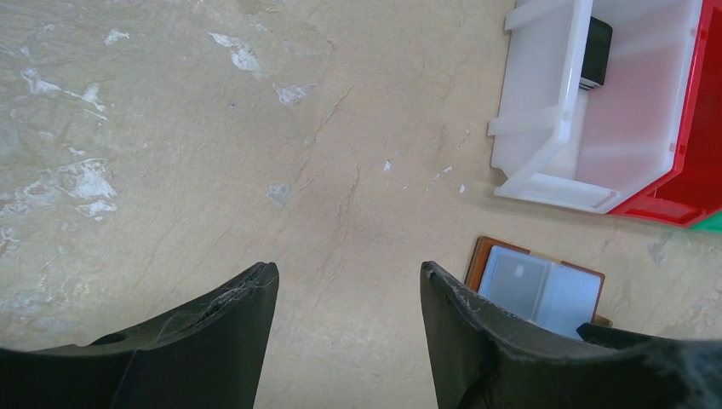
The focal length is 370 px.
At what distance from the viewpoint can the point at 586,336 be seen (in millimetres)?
332

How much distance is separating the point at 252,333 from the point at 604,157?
0.333 m

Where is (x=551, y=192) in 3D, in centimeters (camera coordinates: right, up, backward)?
(14.5, 1.3, -28.7)

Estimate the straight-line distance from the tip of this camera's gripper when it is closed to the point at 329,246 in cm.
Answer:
12.6

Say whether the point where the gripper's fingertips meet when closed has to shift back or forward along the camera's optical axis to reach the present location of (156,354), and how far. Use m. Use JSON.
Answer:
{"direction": "back", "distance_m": 0.087}

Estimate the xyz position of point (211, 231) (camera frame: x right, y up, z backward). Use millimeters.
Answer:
(-103, -15, -243)

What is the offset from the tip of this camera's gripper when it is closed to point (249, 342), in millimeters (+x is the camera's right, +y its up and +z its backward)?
(-28, -16, 36)

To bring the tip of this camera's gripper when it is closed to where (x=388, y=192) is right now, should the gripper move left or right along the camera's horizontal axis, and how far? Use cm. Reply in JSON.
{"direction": "right", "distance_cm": 2.5}

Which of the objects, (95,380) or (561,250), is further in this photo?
(561,250)

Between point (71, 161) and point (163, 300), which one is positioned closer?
point (71, 161)

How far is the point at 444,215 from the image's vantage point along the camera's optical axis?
30.5 cm

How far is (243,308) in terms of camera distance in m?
0.105

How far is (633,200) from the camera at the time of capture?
308 millimetres

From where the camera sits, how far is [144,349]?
0.061m

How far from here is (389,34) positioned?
0.900 ft

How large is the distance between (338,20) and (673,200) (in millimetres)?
369

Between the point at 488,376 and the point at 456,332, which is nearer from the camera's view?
the point at 488,376

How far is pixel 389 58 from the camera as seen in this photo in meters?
0.276

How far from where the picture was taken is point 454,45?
29.4cm

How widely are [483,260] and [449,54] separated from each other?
0.172 m

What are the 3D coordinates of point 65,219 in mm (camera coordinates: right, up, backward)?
(-179, -7, -214)

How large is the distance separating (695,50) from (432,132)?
0.207 metres

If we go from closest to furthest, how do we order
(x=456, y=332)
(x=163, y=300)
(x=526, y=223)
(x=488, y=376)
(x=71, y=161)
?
(x=488, y=376), (x=456, y=332), (x=71, y=161), (x=163, y=300), (x=526, y=223)

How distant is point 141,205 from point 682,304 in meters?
0.564

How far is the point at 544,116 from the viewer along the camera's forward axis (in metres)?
0.251

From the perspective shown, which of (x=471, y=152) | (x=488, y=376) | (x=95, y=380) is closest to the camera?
(x=95, y=380)

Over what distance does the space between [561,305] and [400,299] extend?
0.548 feet
